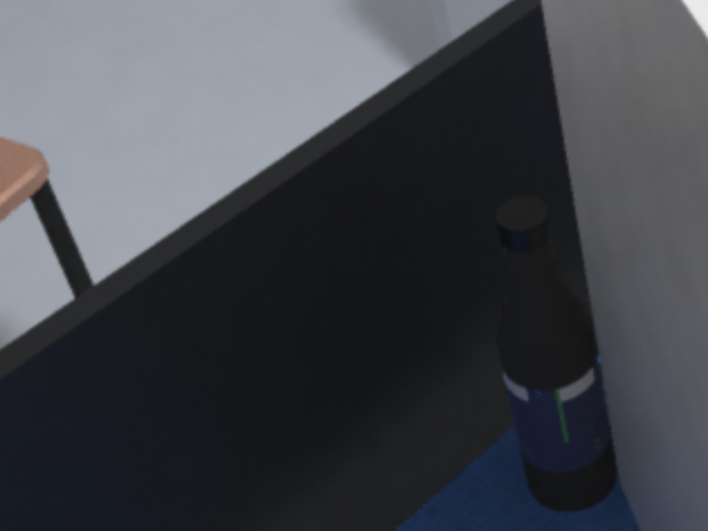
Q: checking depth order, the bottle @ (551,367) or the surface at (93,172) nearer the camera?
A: Pretty sure it's the bottle @ (551,367).
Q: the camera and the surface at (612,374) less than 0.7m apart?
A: No
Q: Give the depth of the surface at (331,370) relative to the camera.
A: Looks like 1.05m.
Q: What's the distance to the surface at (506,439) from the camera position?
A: About 1.09m from the camera.
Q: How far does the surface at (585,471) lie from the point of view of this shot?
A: That's 1.01m.
